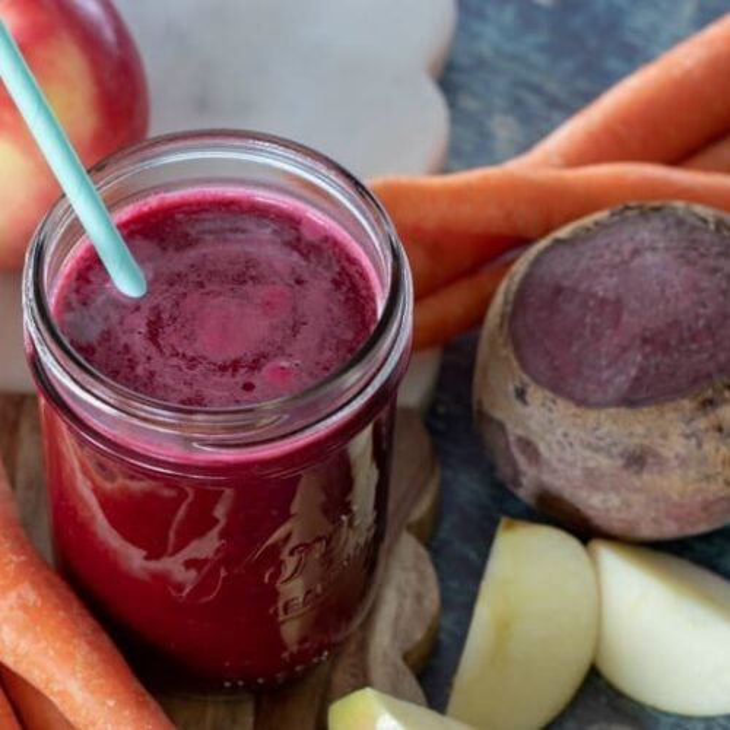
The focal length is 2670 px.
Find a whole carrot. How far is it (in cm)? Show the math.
Location: (448, 256)
Opposite edges: (409, 263), (521, 241)
Apparent size = √((521 - 409)² + (263 - 241)²) = 114 px
Physical size ≈ 3.2 cm
Depth = focal length × physical size / apparent size = 2670 × 3.2 / 114 = 74.9 cm
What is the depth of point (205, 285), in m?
0.61
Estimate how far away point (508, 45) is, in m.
0.84
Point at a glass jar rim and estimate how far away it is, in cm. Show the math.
Location: (240, 413)
Opposite edges: (24, 300), (409, 285)
Apparent size = √((409 - 24)² + (300 - 285)²) = 385 px
Physical size ≈ 8.6 cm
Depth = focal length × physical size / apparent size = 2670 × 8.6 / 385 = 59.6 cm
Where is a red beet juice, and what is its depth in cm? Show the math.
Location: (199, 504)
Opposite edges: (221, 189), (221, 684)
Apparent size = 684 - 189 = 495 px
Physical size ≈ 11.4 cm
Depth = focal length × physical size / apparent size = 2670 × 11.4 / 495 = 61.5 cm
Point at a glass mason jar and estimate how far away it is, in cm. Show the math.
Location: (229, 478)
Opposite edges: (221, 684), (225, 132)
Apparent size = √((225 - 221)² + (684 - 132)²) = 552 px
Physical size ≈ 12.8 cm
Depth = focal length × physical size / apparent size = 2670 × 12.8 / 552 = 61.9 cm
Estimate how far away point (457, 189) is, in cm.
73.3
